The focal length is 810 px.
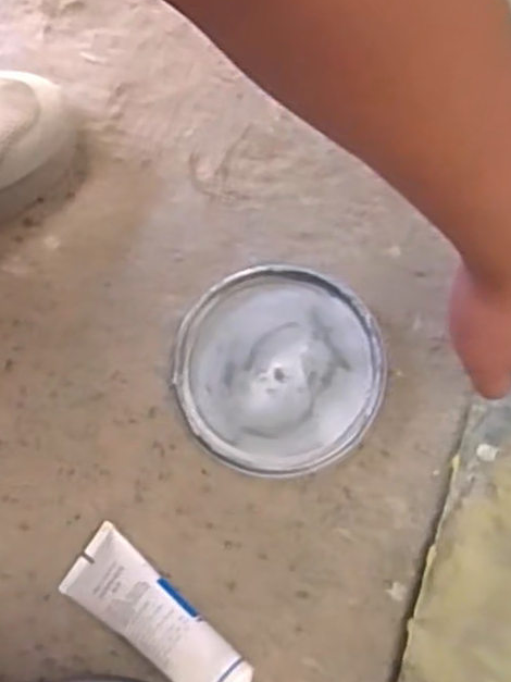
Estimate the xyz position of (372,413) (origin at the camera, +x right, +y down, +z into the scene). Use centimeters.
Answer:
(7.9, 4.9, 54.2)

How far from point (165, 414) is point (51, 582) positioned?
13.4cm

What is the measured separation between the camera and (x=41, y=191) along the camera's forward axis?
605 millimetres

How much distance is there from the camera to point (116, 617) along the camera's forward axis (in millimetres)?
503

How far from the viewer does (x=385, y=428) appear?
541 millimetres

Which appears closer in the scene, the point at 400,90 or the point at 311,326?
the point at 400,90

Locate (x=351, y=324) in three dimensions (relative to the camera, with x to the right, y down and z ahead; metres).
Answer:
(0.066, -0.011, 0.556)

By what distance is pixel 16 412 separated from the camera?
0.569m

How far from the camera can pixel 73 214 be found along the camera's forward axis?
604 millimetres

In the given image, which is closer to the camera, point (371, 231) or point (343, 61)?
point (343, 61)

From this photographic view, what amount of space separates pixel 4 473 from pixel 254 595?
191 mm

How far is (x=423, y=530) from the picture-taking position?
20.38 inches

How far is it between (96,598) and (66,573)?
31 millimetres

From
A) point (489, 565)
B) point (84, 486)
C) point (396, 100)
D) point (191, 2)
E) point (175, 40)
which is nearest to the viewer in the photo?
point (191, 2)

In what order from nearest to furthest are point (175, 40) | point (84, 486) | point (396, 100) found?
point (396, 100), point (84, 486), point (175, 40)

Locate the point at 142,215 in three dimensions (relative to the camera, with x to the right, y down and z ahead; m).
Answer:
(-0.082, -0.091, 0.598)

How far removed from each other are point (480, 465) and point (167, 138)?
0.333m

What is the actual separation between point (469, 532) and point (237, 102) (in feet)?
1.186

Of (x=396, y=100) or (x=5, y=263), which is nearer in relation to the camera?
(x=396, y=100)

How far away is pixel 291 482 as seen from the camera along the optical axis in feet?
1.759

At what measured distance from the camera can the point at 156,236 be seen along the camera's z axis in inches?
23.40

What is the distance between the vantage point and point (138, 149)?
0.623 m

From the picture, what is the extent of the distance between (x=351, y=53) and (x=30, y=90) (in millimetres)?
396
